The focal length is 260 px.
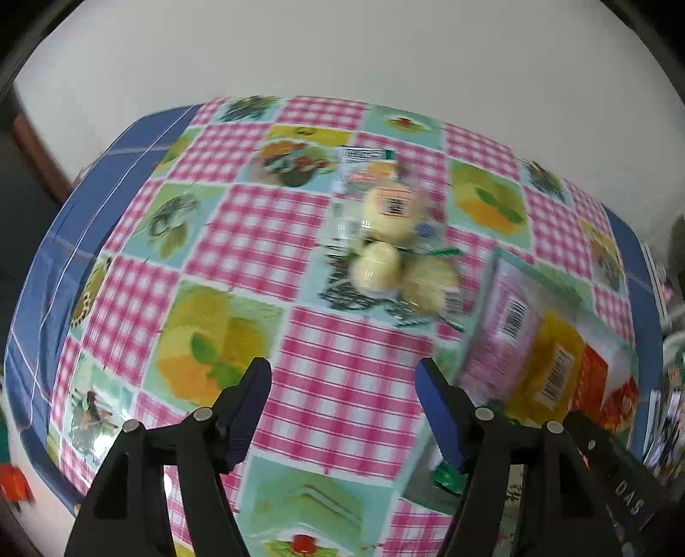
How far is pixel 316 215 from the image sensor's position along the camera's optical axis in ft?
0.855

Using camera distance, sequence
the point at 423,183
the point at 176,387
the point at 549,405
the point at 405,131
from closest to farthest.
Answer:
the point at 549,405 → the point at 176,387 → the point at 423,183 → the point at 405,131

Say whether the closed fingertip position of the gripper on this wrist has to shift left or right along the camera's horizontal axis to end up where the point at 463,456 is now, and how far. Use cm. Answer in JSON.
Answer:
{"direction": "right", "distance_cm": 3.6}

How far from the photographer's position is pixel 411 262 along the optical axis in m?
0.218

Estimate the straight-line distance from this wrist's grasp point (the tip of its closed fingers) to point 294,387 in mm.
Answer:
84

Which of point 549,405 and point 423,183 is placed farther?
point 423,183

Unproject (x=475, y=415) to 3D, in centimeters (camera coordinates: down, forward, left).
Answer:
(4.0, 7.3, -4.5)

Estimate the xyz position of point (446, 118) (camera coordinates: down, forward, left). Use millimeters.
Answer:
(-278, 323, -167)

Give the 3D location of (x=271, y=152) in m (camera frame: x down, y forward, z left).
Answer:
(-0.182, 0.296, 0.090)

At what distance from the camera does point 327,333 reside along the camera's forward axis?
215 millimetres

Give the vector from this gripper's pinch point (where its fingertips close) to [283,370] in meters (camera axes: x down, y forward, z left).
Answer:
(0.026, 0.071, 0.046)

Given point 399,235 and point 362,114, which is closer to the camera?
point 399,235

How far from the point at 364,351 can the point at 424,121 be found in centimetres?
34.5

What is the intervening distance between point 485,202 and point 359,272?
0.193 meters

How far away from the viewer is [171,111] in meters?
0.390

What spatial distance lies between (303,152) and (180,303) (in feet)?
0.746

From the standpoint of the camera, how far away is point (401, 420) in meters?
0.187

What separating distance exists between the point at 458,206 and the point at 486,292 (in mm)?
120

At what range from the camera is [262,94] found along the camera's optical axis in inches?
13.71

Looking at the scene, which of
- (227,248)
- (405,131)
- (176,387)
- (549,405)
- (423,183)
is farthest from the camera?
(405,131)

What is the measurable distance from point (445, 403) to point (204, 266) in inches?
9.47

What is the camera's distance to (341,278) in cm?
23.5

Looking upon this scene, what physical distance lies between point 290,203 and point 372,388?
0.200m

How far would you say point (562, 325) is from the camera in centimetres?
17.8

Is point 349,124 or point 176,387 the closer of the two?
point 176,387

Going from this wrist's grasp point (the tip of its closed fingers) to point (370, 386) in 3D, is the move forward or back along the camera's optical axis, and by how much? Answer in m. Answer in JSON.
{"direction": "forward", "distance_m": 0.068}

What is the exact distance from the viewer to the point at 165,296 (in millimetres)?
222
